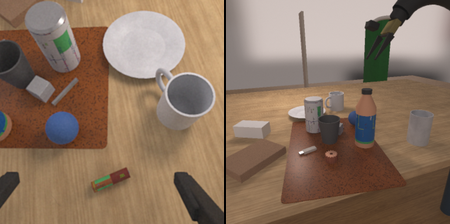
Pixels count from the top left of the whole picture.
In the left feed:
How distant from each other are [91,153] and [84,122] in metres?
0.060

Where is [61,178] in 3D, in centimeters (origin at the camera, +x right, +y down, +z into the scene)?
(-8.8, 11.8, 33.6)

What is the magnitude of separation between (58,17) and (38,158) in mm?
244

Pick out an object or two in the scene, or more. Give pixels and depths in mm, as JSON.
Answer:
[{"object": "can", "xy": [53, 35], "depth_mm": 299}, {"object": "mug", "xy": [183, 98], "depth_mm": 369}, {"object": "block", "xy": [40, 88], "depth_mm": 357}, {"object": "ball", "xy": [61, 128], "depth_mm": 307}, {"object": "battery", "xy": [110, 180], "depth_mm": 314}, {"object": "cup", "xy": [5, 60], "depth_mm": 373}]

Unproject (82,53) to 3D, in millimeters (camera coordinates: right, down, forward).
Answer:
(-65, -128, 417)

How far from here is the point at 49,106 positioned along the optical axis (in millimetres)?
381

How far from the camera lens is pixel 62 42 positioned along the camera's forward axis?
1.058ft

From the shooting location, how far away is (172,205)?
31.4 cm

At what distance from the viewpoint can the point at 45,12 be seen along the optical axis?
30.0 cm

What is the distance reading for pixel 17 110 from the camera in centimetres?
38.1

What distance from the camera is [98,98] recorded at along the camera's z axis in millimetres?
381

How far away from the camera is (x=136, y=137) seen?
353 mm

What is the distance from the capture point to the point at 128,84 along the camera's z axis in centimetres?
38.9
